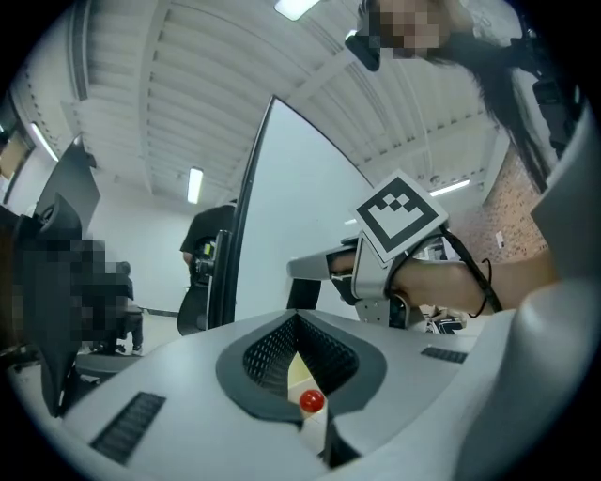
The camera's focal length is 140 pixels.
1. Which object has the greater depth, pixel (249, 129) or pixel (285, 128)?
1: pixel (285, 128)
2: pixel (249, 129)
2
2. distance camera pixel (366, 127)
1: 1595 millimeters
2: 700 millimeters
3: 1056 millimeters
1
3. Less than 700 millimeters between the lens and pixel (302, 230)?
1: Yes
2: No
1
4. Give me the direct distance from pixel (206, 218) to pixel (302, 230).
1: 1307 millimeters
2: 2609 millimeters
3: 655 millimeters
3
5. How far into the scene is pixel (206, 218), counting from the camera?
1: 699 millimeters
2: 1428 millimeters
1
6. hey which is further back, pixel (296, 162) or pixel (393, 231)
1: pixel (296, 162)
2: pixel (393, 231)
1
